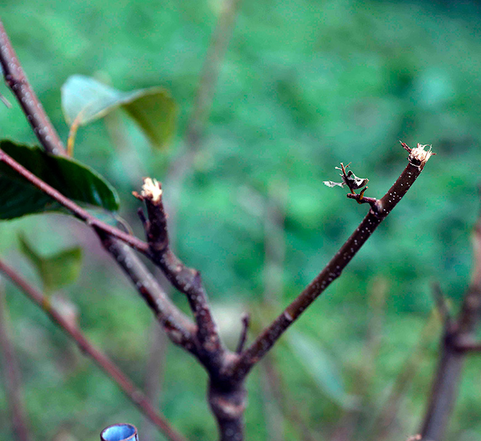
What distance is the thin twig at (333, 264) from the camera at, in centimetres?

35.2 centimetres

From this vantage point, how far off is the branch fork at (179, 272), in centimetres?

38.7 centimetres

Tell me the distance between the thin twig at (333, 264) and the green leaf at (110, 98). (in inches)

8.2 inches

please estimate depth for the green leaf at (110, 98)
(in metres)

0.479 metres

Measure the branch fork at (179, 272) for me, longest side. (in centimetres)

10.7 centimetres

